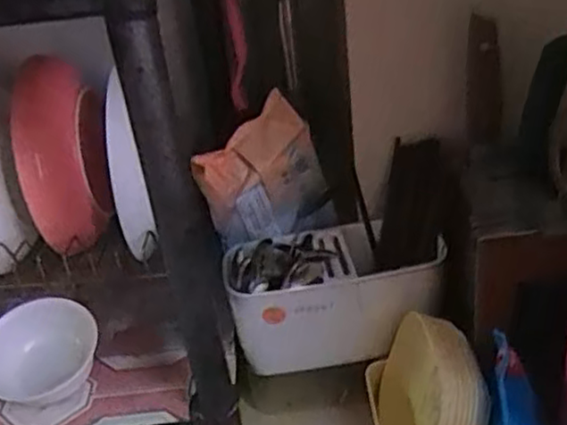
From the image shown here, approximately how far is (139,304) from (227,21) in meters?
0.310

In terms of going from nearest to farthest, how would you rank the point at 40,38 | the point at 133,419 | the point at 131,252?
the point at 133,419, the point at 131,252, the point at 40,38

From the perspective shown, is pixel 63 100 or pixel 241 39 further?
pixel 241 39

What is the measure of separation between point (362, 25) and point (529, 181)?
691 millimetres

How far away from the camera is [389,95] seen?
1296 millimetres

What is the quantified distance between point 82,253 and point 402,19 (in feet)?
2.227

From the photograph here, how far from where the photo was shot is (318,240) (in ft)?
2.290

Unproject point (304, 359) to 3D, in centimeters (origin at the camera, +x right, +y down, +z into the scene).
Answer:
(2.0, 13.9, 66.0)

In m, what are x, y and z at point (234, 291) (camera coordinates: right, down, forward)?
(-0.044, 0.072, 0.632)

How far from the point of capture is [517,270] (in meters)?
0.572

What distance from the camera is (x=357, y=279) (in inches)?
24.46

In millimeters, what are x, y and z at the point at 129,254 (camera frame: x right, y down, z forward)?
(-153, 42, 698)

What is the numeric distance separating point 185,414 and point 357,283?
0.196m

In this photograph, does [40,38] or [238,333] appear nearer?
[238,333]

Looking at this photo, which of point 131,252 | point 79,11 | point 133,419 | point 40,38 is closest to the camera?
point 79,11

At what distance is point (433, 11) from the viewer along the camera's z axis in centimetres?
111.8

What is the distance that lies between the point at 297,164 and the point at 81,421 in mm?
312

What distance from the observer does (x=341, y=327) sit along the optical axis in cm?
64.5

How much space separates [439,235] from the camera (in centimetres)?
66.9

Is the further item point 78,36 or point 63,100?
point 78,36

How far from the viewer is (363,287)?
0.623m

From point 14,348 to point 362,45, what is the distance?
0.829m

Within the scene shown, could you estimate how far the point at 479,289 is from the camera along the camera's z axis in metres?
0.597
